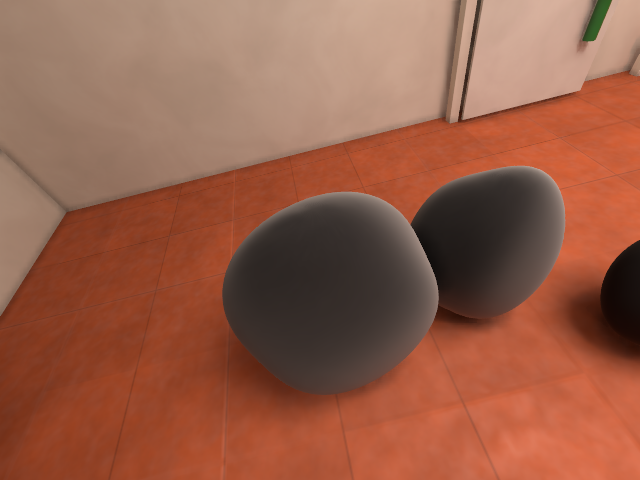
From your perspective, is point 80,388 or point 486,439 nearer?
point 486,439

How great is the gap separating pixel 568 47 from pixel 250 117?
1650 millimetres

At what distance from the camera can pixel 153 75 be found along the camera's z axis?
140.8cm

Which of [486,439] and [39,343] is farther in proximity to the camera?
[39,343]

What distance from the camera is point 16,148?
152.8 centimetres

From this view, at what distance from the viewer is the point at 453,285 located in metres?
0.758

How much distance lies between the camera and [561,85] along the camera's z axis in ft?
5.466

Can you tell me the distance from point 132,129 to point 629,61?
2805 millimetres

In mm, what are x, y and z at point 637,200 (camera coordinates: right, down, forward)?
(1209, -150, 1157)

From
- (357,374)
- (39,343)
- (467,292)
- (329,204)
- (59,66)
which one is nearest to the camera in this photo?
(329,204)

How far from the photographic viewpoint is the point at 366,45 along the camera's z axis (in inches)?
57.95

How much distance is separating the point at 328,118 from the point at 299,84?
0.242 meters

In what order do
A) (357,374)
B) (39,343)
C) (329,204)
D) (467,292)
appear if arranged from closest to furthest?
1. (329,204)
2. (357,374)
3. (467,292)
4. (39,343)

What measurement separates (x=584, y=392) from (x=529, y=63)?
155.2cm

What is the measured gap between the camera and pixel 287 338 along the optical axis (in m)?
0.563

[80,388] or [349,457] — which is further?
[80,388]

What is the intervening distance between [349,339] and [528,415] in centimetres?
57.2

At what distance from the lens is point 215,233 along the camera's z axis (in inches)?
57.31

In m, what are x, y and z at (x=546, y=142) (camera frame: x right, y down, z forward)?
(1.106, -0.476, 1.484)

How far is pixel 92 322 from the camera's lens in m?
1.219

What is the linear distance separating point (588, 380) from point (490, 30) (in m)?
1.475

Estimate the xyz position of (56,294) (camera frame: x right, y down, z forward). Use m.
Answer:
(-1.181, 0.244, 1.363)

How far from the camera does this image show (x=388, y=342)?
60.8 cm
